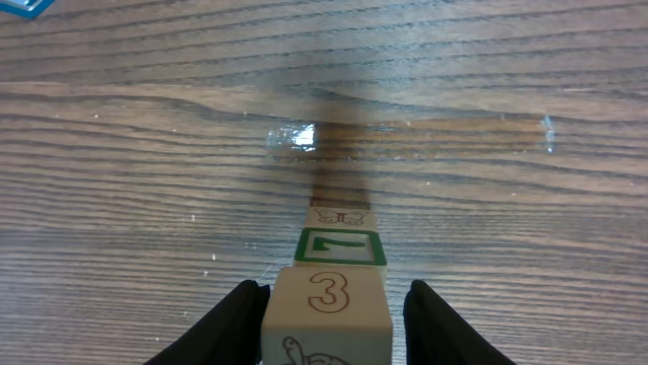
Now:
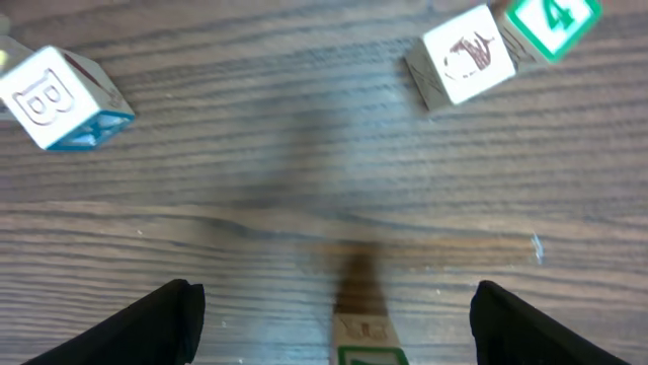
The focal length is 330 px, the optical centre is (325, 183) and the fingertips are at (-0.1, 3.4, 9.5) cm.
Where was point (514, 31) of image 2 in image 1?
out of view
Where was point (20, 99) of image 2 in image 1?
out of view
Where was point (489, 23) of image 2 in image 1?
out of view
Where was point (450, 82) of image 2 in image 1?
out of view
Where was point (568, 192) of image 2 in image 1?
[591, 60]
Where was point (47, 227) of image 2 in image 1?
[1, 112]
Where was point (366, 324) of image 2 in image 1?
[342, 214]
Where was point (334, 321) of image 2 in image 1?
[309, 213]
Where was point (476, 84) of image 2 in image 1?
out of view
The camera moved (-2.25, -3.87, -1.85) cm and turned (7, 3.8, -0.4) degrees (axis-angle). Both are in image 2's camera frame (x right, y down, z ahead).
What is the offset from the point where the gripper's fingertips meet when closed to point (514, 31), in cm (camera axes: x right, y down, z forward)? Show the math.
Same point in image 1: out of view, so can't triangulate
Depth by eye ≈ 13.3 cm
Right of the camera = (x - centre x) × depth / focal length = (514 - 325) × 13.3 / 330 = 7.6 cm
Down from the camera = (y - centre y) × depth / focal length = (31 - 183) × 13.3 / 330 = -6.1 cm
Offset = (right, down, depth) - fingertips = (7.6, -6.1, 13.3) - (-0.1, 3.4, 9.5) = (7.7, -9.5, 3.8) cm
Between the fingers? no
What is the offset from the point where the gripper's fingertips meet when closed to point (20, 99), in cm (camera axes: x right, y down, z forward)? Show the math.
Same point in image 1: out of view, so can't triangulate
Depth by eye ≈ 12.8 cm
Right of the camera ≈ -12.0 cm
Down from the camera ≈ -3.3 cm
Offset = (right, down, depth) - fingertips = (-12.0, -3.3, 12.8) - (-0.1, 3.4, 9.5) = (-11.9, -6.7, 3.3) cm
Between the fingers? no
